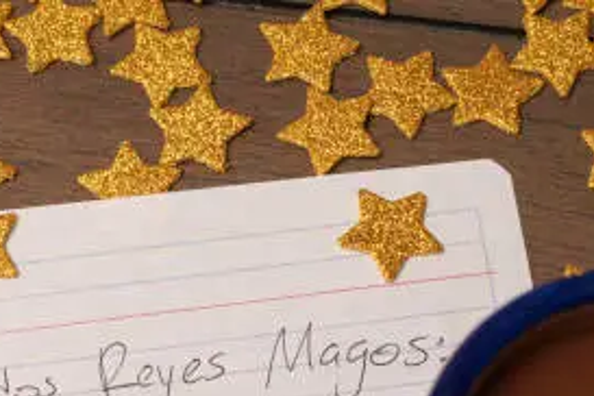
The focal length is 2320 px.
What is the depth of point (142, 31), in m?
0.58
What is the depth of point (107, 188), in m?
0.56
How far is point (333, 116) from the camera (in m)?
0.57
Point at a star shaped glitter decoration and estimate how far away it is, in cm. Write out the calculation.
Pixel: (164, 62)
Edge pixels: (109, 70), (196, 59)
Apparent size = sqrt((196 - 109)^2 + (70 - 59)^2) = 88 px
Physical size ≈ 2.2 cm
Distance = focal length * physical size / apparent size = 2320 * 2.2 / 88 = 58.0 cm
